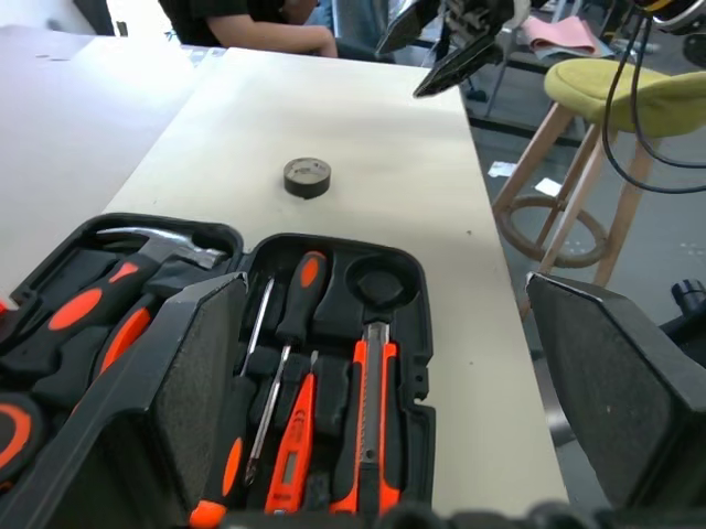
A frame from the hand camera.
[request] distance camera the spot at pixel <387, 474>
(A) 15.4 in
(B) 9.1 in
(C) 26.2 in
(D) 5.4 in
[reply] B
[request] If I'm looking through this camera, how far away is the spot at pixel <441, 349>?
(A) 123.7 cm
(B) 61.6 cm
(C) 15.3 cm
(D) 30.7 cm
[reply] D
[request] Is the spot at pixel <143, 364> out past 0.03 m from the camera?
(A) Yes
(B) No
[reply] A
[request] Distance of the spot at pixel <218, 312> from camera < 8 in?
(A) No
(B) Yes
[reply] B
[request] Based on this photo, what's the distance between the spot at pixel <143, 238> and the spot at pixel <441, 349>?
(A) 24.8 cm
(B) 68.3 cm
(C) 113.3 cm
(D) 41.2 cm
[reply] A
